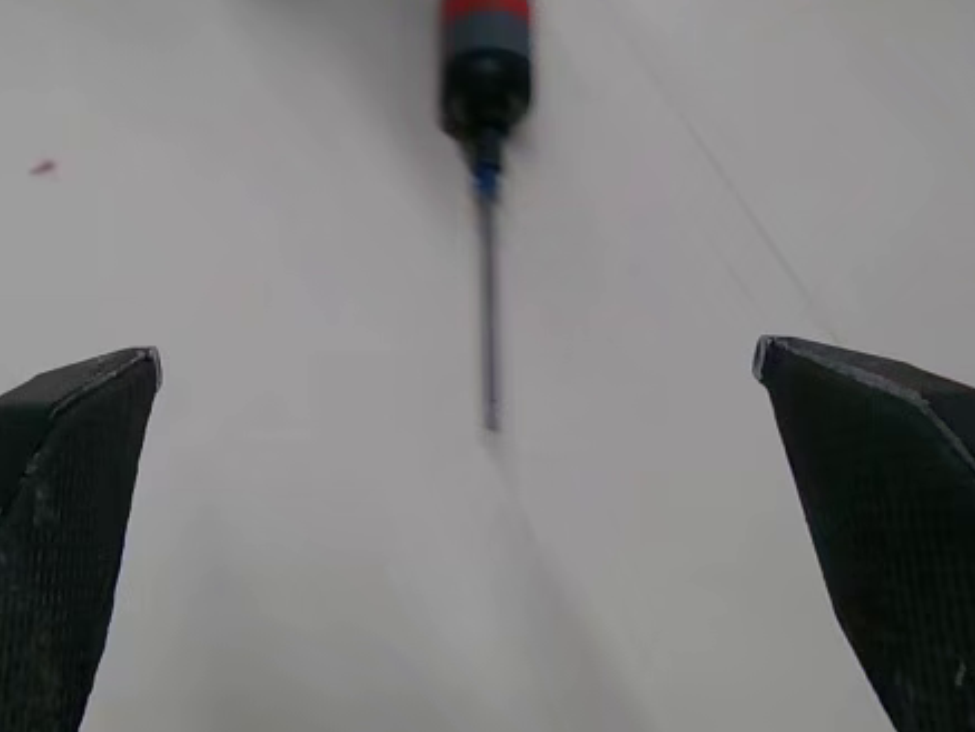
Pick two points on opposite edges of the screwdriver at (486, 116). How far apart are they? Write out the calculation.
True span: about 2.8 cm
Edge pixels: (440, 116), (525, 116)
Span in the image = 525 - 440 = 85 px
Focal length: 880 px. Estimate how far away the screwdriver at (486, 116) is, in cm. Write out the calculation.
Depth = focal length * true span / span in the image = 880 * 2.8 / 85 = 29.0 cm
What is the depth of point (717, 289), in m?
0.30
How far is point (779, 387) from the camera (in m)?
0.10
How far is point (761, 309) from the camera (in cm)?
29.7
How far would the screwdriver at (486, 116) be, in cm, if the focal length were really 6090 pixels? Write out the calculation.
Depth = focal length * true span / span in the image = 6090 * 2.8 / 85 = 200.6 cm
